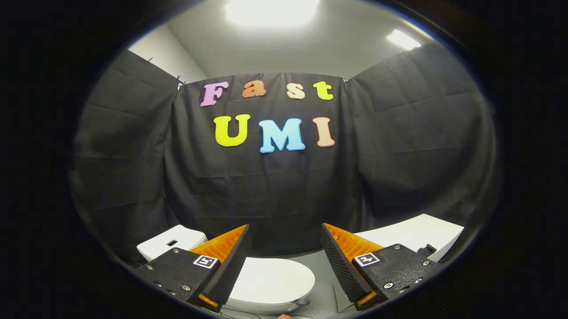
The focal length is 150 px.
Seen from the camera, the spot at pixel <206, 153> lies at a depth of one thousand sixty-six millimetres.
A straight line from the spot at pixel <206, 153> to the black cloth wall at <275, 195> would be six hundred eighty-eight millimetres long.
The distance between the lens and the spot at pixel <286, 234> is one thousand sixty-nine millimetres.
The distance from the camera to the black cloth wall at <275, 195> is one thousand ninety millimetres.
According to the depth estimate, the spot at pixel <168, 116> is one thousand twelve millimetres from the camera.
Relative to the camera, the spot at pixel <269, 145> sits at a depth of one thousand one hundred fifty millimetres.
